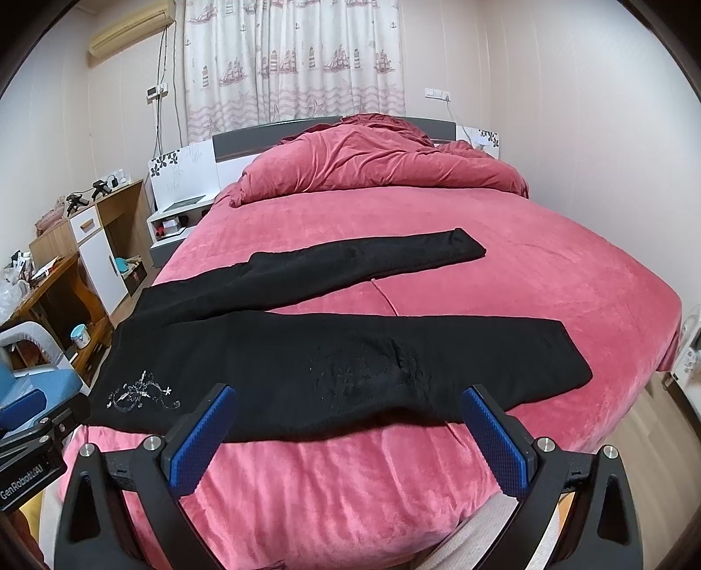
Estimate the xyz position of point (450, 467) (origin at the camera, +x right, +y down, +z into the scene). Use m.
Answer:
(0.097, 0.155, 0.207)

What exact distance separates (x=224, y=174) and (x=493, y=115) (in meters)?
2.313

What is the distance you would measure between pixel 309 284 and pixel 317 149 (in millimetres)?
948

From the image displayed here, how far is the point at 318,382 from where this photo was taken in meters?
0.291

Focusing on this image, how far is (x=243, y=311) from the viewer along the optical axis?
1.292ft

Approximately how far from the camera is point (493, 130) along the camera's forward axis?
1.819 m

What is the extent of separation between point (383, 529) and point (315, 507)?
0.062m

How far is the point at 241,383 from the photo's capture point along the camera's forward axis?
292 millimetres

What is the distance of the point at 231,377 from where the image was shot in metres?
0.299

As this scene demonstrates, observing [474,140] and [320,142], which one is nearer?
[320,142]

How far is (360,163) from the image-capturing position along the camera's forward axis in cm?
110.9

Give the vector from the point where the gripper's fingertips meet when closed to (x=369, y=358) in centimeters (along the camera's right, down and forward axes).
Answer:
(2.6, 2.9, 18.6)

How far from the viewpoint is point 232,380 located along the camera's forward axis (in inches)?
11.59

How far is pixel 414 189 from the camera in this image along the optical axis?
3.743 feet

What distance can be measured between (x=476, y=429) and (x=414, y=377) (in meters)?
0.198

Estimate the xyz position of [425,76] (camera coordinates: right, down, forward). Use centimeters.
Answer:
(61.2, -176.6, 148.8)

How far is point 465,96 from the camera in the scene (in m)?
1.634

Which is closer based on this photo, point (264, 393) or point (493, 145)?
point (264, 393)

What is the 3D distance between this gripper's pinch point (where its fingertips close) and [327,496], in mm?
150

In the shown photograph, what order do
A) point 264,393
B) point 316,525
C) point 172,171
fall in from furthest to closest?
1. point 172,171
2. point 264,393
3. point 316,525

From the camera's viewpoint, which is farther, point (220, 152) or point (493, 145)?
point (493, 145)

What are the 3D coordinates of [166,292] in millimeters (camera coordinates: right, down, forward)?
(-379, -23, 475)

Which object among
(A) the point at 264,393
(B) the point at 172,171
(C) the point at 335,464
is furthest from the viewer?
(B) the point at 172,171

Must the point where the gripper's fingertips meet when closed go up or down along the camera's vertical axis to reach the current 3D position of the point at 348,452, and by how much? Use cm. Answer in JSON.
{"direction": "down", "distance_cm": 10.7}

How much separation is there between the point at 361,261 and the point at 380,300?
96mm

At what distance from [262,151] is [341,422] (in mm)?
1767

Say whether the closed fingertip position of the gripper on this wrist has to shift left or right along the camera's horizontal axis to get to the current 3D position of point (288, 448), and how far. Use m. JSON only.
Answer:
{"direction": "left", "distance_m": 0.059}
